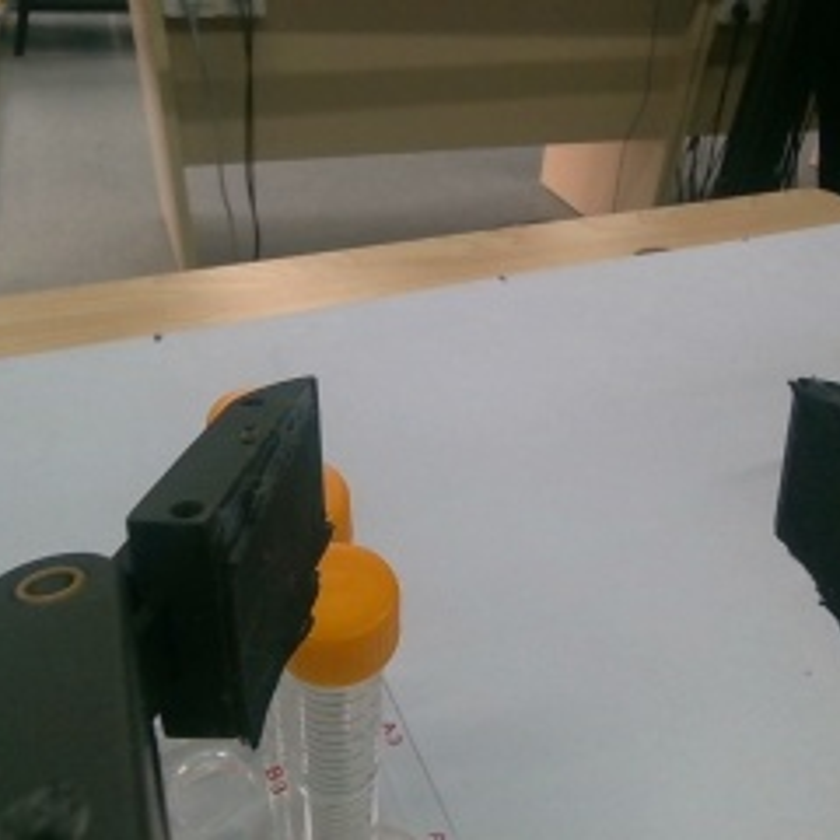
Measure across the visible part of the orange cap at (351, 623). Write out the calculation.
Real span ≈ 2.2 cm
Edge pixels: (333, 683), (374, 553)
Span in the image = √((374 - 333)² + (683 - 553)²) = 136 px
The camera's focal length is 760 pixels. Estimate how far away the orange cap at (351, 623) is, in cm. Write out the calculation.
Distance = focal length · real span / span in the image = 760 · 2.2 / 136 = 12.3 cm
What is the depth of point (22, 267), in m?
1.768
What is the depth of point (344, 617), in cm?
11.3
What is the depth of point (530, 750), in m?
0.229
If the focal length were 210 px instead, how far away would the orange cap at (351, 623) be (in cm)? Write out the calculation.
Distance = focal length · real span / span in the image = 210 · 2.2 / 136 = 3.4 cm
